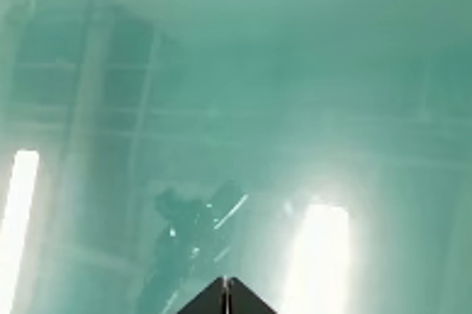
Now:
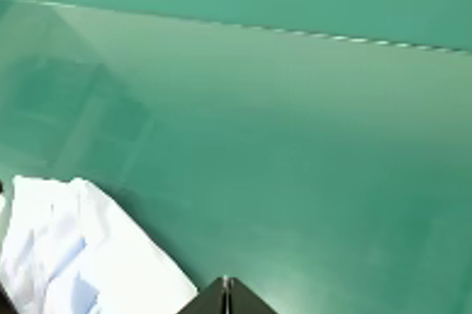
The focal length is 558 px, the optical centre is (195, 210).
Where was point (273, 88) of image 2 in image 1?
out of view
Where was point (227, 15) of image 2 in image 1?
out of view
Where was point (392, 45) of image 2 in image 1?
out of view
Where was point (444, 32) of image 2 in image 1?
out of view
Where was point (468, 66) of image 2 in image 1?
out of view
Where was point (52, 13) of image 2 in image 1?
out of view
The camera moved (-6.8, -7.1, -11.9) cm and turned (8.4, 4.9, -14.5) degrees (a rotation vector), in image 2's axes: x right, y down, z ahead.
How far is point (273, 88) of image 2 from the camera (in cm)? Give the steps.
Same point in image 1: out of view, so can't triangulate
Estimated depth: about 67.9 cm
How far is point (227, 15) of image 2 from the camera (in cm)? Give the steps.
Same point in image 1: out of view, so can't triangulate
Estimated depth: about 75.5 cm
